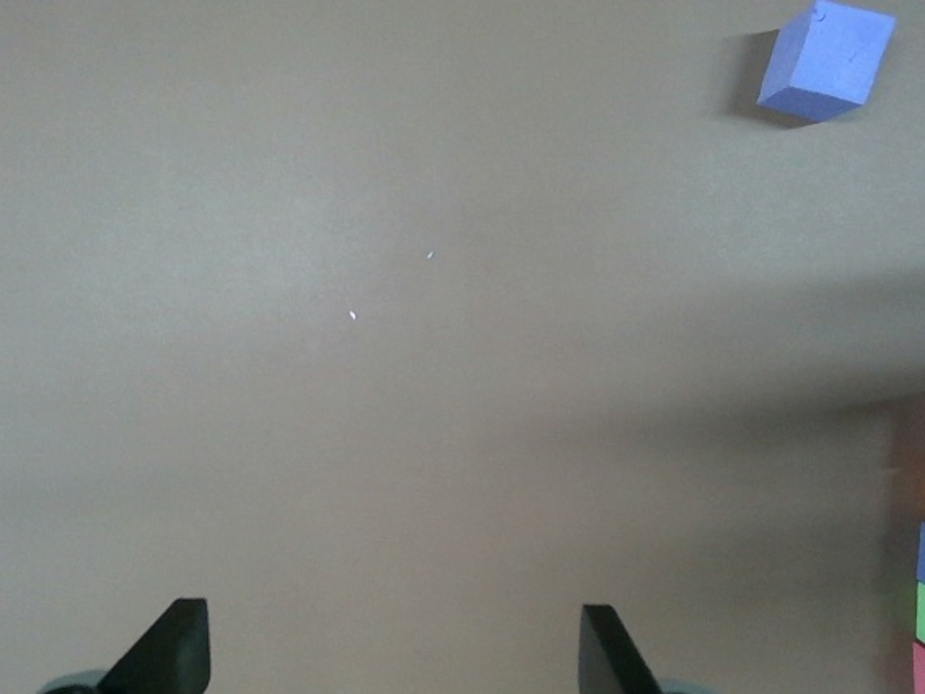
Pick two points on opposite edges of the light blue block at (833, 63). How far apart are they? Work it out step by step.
Actual span ≈ 8.0 cm
Edge pixels: (775, 44), (876, 77)
Span in pixels = √((876 − 775)² + (77 − 44)²) = 106 px
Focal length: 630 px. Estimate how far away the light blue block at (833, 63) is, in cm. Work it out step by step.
Depth = focal length × actual span ÷ span in pixels = 630 × 8.0 ÷ 106 = 47.5 cm
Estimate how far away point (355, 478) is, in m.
0.613
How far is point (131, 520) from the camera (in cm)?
63.3
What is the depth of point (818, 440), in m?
0.583
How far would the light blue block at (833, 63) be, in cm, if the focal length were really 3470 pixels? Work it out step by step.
Depth = focal length × actual span ÷ span in pixels = 3470 × 8.0 ÷ 106 = 261.9 cm
